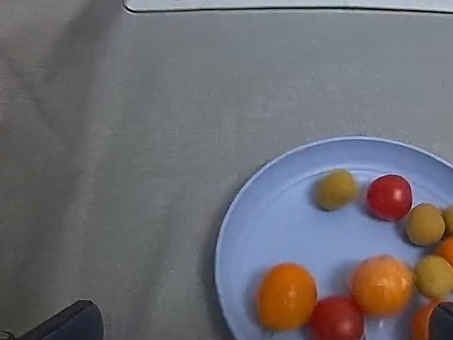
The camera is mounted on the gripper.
Before I pick it up, is the red tomato at (390, 192) wider than 0.05 m? (yes/no)
=> No
How far from the blue plate at (274, 222) is the red tomato at (390, 192) in metres?
=> 0.079
How far away does the red tomato at (390, 192) sit from the point where this was shot in metres?
=> 0.324
